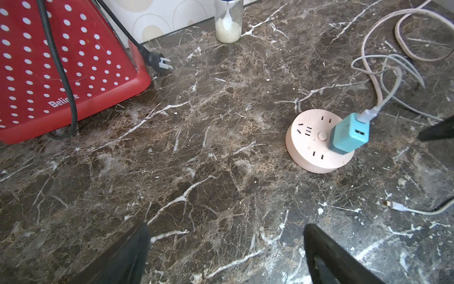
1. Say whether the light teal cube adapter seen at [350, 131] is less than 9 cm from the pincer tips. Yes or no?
No.
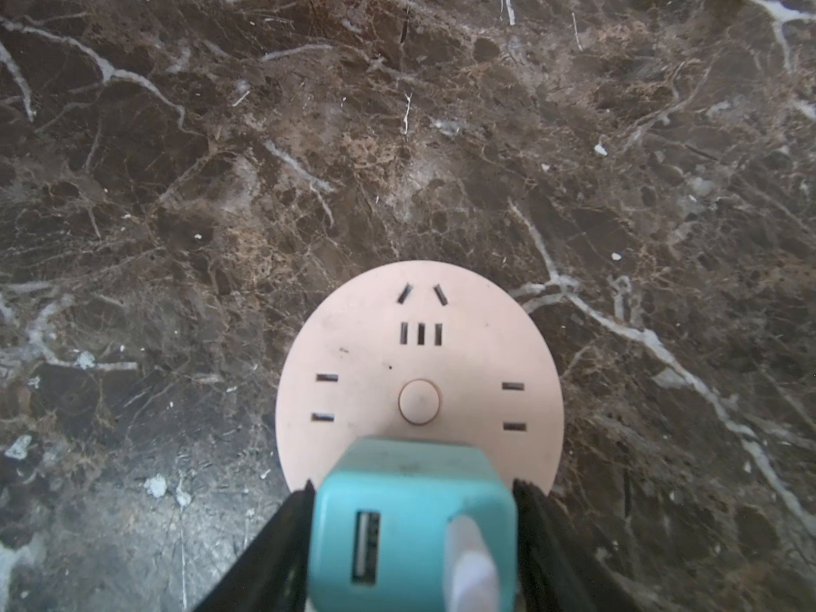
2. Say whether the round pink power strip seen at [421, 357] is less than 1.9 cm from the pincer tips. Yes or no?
No.
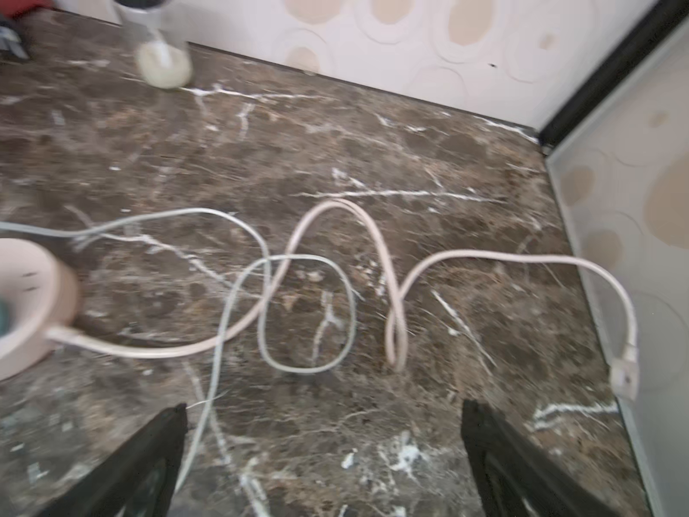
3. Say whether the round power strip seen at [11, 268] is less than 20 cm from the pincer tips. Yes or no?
No.
